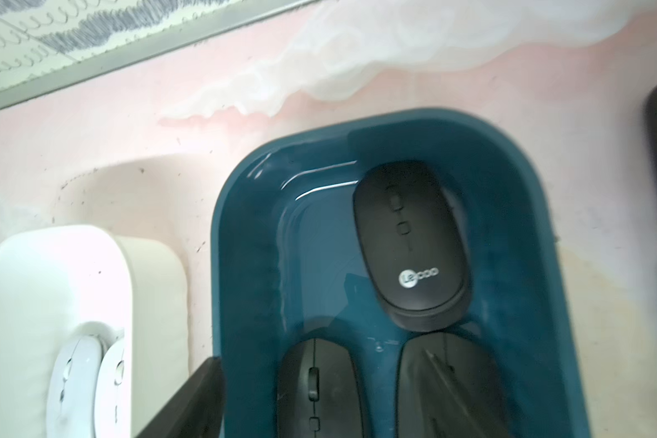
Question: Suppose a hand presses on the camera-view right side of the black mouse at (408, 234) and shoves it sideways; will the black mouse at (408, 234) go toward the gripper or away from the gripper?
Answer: Toward the gripper

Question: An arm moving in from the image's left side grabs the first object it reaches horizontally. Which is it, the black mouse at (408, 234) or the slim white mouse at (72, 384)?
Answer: The slim white mouse

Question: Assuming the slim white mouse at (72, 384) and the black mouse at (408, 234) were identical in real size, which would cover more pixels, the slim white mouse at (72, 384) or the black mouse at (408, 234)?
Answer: The black mouse

